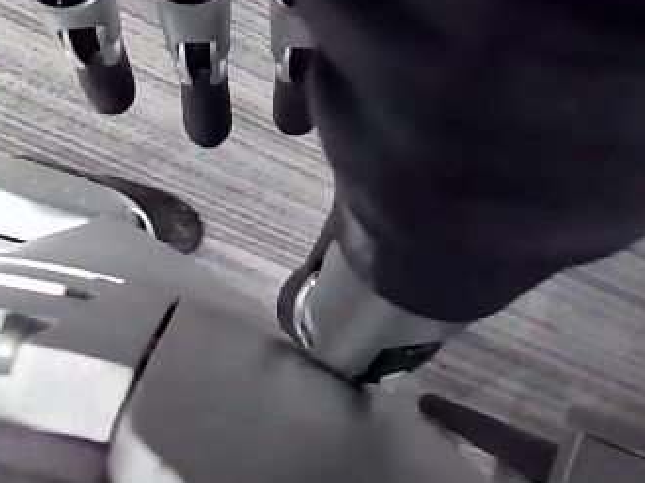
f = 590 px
In camera coordinates, the spot at pixel <38, 299> has a depth of 10 cm.
A straight line from the spot at pixel <197, 301> to the spot at pixel <567, 83> would be 12 cm long.
The spot at pixel <331, 419> lies at roughly 10 cm from the camera.
By my estimate, the spot at pixel <608, 342> is 69 cm from the camera.
Between the spot at pixel <197, 301> and the spot at pixel <567, 83>, the one more in the foreground is the spot at pixel <567, 83>.
The camera is separated from the spot at pixel <380, 375> by 14 cm.
The spot at pixel <380, 375> and the spot at pixel <46, 309> sit about 7 cm from each other.
